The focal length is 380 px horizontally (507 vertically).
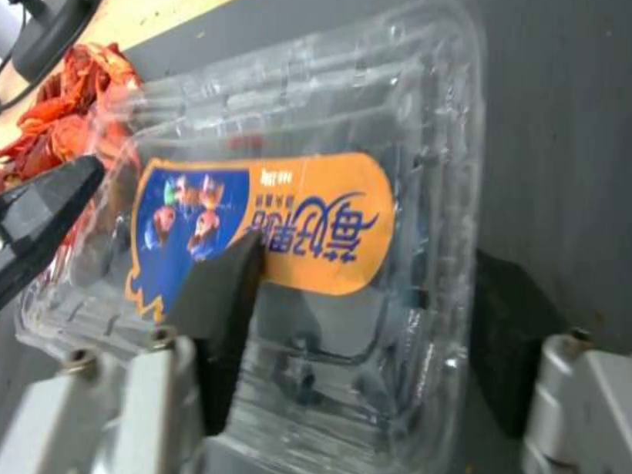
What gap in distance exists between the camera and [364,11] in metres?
0.214

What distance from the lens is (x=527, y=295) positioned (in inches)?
4.01

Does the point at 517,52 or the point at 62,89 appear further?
the point at 62,89

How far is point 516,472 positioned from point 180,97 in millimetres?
255

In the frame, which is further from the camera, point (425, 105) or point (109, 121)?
point (109, 121)

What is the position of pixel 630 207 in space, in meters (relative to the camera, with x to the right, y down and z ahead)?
(0.096, -0.007, 0.112)

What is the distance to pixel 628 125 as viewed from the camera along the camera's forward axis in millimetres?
121

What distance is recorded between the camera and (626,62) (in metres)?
0.130

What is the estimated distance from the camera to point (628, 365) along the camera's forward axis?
0.248 feet

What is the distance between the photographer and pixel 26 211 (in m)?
0.145

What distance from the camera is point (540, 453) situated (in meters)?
0.090

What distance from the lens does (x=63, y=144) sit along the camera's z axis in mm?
287

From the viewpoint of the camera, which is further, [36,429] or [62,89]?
[62,89]

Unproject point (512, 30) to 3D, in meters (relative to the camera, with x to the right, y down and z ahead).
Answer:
(0.084, -0.066, 0.158)

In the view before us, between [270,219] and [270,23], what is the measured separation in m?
0.154

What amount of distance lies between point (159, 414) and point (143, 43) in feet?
1.197
